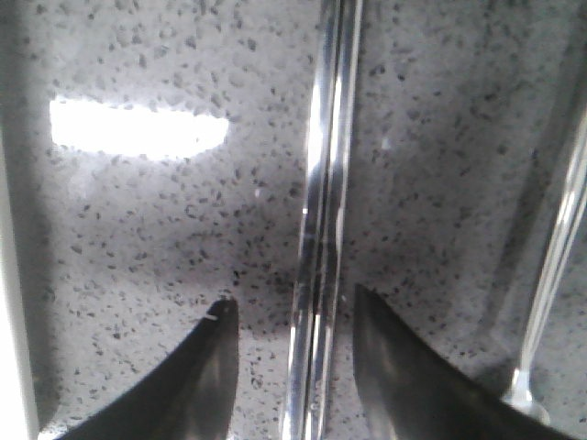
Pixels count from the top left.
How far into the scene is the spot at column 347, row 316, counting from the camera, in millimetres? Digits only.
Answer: 137
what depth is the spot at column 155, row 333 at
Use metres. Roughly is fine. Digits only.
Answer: 0.14
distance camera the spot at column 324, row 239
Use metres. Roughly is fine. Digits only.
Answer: 0.13
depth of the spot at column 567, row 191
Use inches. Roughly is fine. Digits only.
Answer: 5
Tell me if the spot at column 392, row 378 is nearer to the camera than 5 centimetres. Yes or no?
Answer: No.
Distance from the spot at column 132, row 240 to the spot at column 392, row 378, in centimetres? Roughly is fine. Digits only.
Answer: 8
